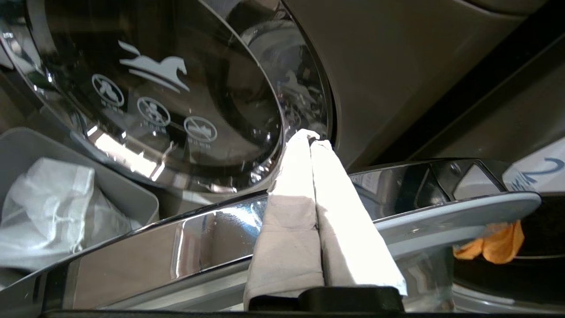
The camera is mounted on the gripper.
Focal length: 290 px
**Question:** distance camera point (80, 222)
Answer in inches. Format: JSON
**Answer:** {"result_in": 24.5}

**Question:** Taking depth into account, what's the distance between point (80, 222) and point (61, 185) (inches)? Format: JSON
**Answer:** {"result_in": 3.6}

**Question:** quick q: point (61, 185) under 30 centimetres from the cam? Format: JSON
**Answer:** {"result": false}

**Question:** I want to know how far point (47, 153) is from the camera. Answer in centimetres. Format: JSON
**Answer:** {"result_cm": 63.6}

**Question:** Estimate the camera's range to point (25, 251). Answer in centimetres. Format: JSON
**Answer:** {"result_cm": 55.1}

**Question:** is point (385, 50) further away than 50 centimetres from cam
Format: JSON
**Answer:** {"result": false}

